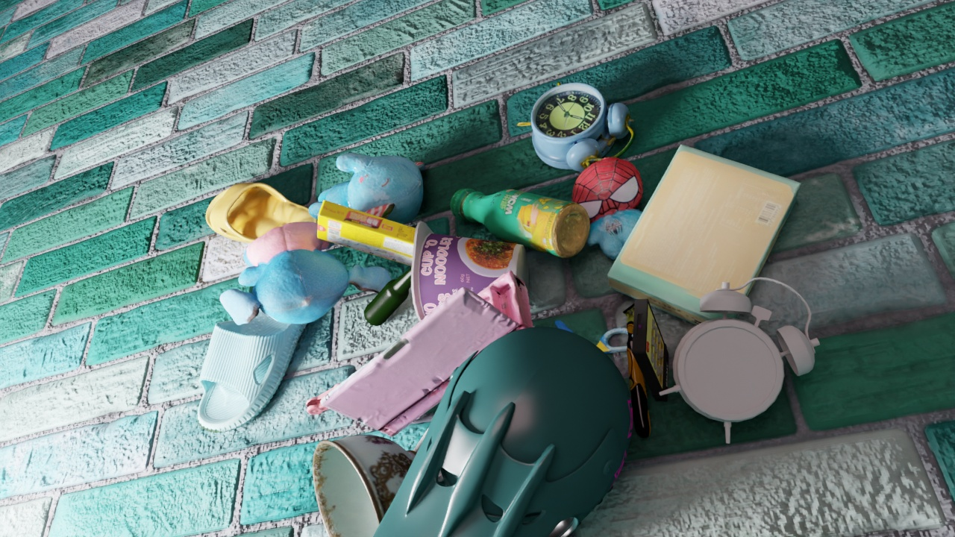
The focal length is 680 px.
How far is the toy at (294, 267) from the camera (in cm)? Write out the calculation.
Edges: (220, 301), (390, 274)
True span across the view ≈ 23.5 cm
Span in the image = √((390 - 220)² + (301 - 274)²) = 172 px
Distance from the camera = focal length · true span / span in the image = 680 · 23.5 / 172 = 92.9 cm
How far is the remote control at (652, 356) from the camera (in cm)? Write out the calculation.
Edges: (633, 312), (666, 397)
True span across the view ≈ 9.2 cm
Span in the image = √((666 - 633)² + (397 - 312)²) = 91 px
Distance from the camera = focal length · true span / span in the image = 680 · 9.2 / 91 = 68.7 cm
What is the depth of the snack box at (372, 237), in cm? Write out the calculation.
Edges: (317, 218), (414, 246)
True span across the view ≈ 13.5 cm
Span in the image = √((414 - 317)² + (246 - 218)²) = 101 px
Distance from the camera = focal length · true span / span in the image = 680 · 13.5 / 101 = 90.9 cm
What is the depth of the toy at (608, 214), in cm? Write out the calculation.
Edges: (610, 157), (610, 258)
True span across the view ≈ 12.6 cm
Span in the image = 258 - 157 = 101 px
Distance from the camera = focal length · true span / span in the image = 680 · 12.6 / 101 = 84.8 cm
